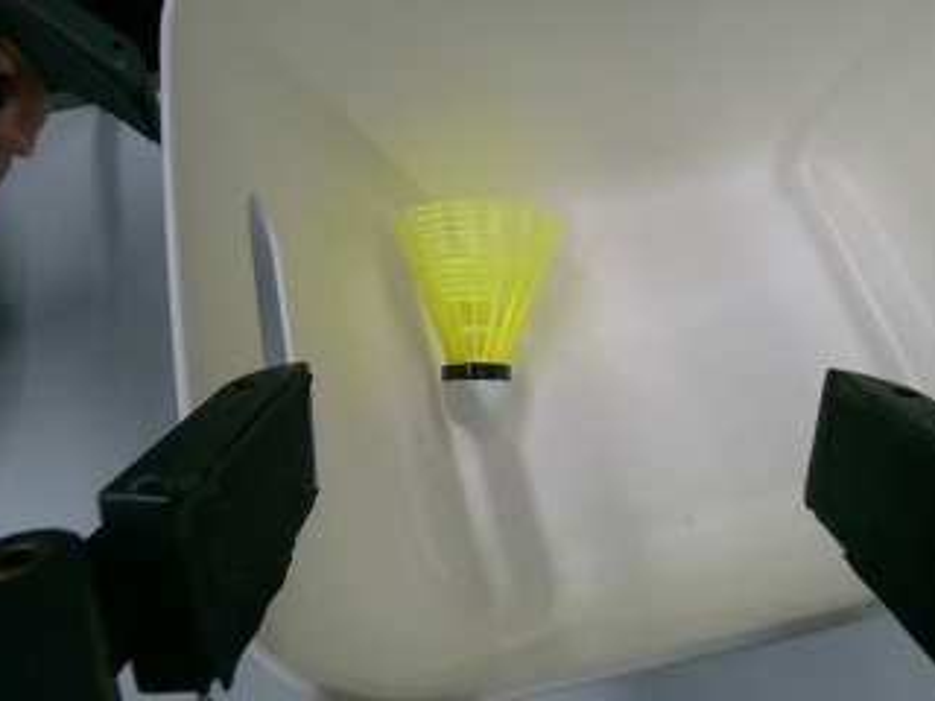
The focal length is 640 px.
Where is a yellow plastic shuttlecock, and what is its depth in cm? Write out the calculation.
Position in the image: (480, 240)
Opposite edges: (479, 202), (479, 378)
Size in pixels = 378 - 202 = 176 px
Actual size ≈ 6.3 cm
Distance from the camera = focal length * actual size / size in pixels = 640 * 6.3 / 176 = 22.9 cm
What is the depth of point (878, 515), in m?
0.08
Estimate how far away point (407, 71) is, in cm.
20.9
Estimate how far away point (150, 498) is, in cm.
6.0
